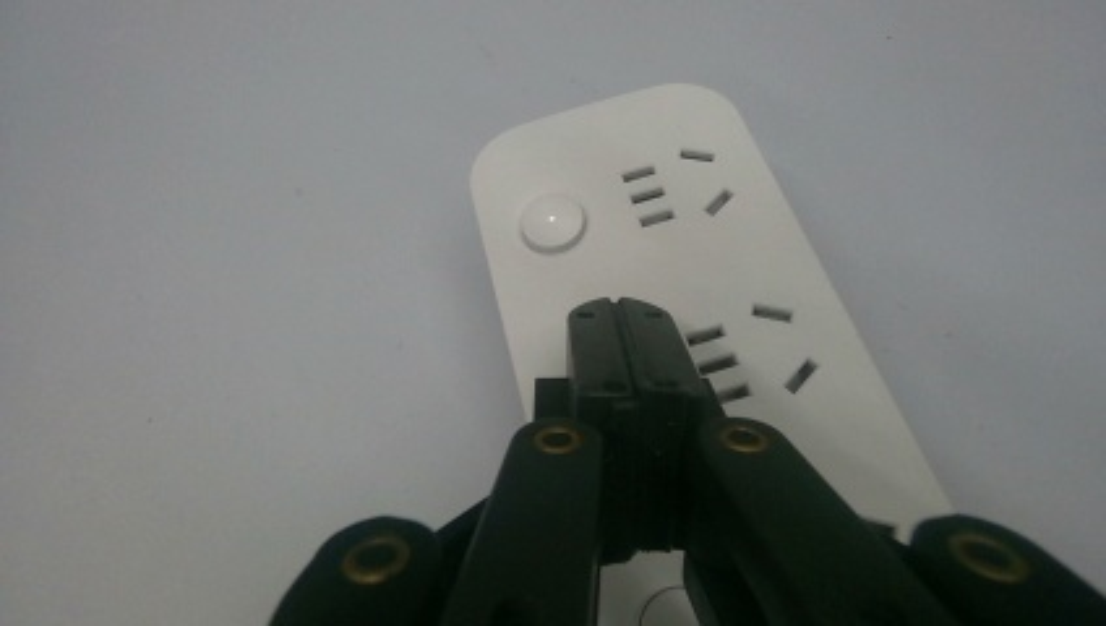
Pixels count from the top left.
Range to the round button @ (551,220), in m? 0.126
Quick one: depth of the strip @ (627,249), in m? 0.122
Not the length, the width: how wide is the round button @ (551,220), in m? 0.014
